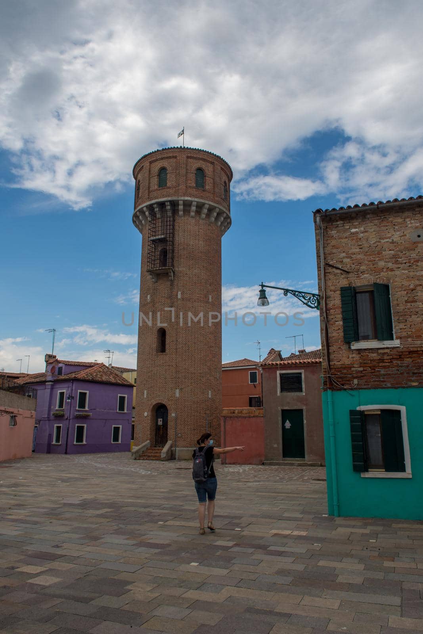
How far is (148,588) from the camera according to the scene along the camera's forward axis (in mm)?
5426

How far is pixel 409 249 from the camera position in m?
10.6

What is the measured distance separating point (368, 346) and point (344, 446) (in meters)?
2.28

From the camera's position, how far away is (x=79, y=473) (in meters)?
19.3

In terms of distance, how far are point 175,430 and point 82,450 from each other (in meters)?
11.6

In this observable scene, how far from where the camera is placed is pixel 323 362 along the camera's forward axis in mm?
10742

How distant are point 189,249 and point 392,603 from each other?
2620 centimetres

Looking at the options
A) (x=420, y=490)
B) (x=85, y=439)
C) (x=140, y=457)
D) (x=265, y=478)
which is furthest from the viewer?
(x=85, y=439)

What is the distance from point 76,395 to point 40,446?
4883mm

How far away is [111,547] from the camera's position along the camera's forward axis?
7234 mm

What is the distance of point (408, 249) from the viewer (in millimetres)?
10609

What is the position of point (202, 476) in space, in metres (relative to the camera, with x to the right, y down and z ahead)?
(-0.15, 2.77, 7.94)

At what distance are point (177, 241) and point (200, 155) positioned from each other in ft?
21.2

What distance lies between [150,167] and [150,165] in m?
0.15

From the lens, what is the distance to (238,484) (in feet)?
49.3

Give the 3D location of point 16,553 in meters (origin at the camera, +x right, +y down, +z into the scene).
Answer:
(-2.93, 3.57, 6.90)

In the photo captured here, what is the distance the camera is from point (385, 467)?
962 cm

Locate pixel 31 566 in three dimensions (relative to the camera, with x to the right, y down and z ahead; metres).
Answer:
(-2.45, 3.41, 6.25)

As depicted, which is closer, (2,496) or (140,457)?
(2,496)

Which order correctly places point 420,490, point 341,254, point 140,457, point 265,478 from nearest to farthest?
1. point 420,490
2. point 341,254
3. point 265,478
4. point 140,457

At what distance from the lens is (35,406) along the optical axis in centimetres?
3048

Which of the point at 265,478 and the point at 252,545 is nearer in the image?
the point at 252,545

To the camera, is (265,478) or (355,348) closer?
(355,348)
